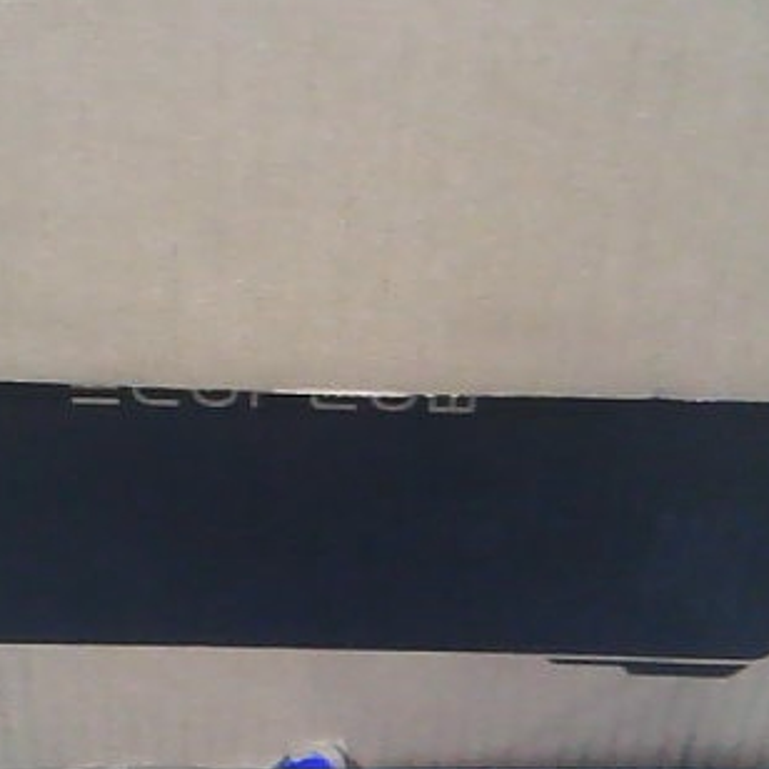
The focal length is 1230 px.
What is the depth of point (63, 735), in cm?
29.9
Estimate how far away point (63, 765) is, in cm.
30.4
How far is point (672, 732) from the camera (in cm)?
30.2
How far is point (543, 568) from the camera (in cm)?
27.5
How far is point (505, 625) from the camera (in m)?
0.283
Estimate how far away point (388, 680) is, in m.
0.292
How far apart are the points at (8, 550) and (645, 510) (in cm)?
14.0
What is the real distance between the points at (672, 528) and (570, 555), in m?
0.023
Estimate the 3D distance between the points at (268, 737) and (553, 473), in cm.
9.8
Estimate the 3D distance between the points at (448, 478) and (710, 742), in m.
0.105
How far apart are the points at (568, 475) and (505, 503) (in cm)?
1.5
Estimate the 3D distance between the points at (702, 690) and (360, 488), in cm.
10.2
